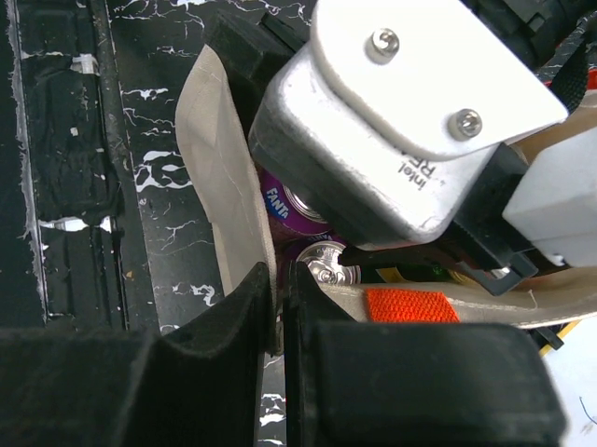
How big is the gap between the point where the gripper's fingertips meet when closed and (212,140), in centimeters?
7.8

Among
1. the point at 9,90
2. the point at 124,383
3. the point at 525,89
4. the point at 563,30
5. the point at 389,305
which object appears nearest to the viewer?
the point at 124,383

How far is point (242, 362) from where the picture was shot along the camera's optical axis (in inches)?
2.94

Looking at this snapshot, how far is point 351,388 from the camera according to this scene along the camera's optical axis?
0.036 m

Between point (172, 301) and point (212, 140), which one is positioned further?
point (172, 301)

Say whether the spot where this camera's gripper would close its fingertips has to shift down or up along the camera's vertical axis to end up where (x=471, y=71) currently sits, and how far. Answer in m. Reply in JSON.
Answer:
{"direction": "up", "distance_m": 0.052}

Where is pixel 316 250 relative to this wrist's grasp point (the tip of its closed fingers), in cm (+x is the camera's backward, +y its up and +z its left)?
(-11.1, 0.0, -2.0)

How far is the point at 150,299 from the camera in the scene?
1.153 ft

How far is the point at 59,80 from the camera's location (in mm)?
348

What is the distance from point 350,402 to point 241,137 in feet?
0.430

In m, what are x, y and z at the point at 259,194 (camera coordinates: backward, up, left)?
(-0.149, 0.013, 0.016)

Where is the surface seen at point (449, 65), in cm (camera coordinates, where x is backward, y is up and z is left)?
(-8.3, 3.7, -3.4)

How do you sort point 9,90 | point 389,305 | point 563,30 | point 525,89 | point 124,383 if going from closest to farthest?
point 124,383 < point 525,89 < point 563,30 < point 389,305 < point 9,90

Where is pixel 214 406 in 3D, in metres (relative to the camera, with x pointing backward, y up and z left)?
(-0.057, -0.028, 0.013)

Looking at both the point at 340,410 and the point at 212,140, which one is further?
the point at 212,140

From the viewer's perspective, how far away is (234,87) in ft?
0.513

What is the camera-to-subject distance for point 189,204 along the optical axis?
0.364 metres

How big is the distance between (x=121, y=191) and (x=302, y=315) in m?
0.321

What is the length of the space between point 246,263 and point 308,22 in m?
0.347

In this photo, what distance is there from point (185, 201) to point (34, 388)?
13.72 inches

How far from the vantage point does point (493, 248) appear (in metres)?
0.123

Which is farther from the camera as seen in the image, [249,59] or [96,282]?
[96,282]

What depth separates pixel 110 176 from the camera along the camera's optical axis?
0.352 metres

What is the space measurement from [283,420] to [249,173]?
0.311 meters

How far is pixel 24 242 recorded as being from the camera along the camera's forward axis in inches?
12.84

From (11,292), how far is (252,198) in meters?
0.298

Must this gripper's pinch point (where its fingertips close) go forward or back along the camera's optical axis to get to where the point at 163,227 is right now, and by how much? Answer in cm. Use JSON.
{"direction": "forward", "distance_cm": 20.8}
